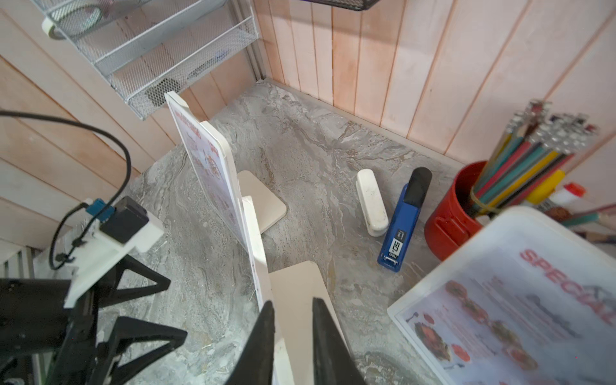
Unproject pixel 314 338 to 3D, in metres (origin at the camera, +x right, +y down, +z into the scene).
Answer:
(0.006, 0.047, 0.073)

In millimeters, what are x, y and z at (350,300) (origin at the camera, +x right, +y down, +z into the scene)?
(82, 153, 318)

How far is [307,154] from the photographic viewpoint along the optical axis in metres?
0.478

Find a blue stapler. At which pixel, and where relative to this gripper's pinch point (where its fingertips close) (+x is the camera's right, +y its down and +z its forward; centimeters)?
[405,220], offset (16.0, -0.9, 22.0)

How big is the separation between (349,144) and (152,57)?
44.2 centimetres

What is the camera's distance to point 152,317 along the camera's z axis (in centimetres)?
36.7

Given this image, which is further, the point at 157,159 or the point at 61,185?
the point at 157,159

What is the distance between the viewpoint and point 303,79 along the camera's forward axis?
0.589m

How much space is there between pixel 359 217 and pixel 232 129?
1.299ft

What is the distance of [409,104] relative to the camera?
418mm

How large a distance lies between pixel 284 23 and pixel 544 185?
54.9cm

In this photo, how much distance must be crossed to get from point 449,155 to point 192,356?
0.555m

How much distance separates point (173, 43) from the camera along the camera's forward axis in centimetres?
46.0

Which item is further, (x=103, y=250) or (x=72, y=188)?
(x=72, y=188)

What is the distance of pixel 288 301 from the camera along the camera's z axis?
333 millimetres

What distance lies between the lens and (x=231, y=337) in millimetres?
326

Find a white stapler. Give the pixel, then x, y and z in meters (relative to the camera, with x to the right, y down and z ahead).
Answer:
[371,203], at (0.122, 0.021, 0.345)

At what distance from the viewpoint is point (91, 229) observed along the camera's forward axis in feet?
0.684

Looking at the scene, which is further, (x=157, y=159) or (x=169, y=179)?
(x=157, y=159)
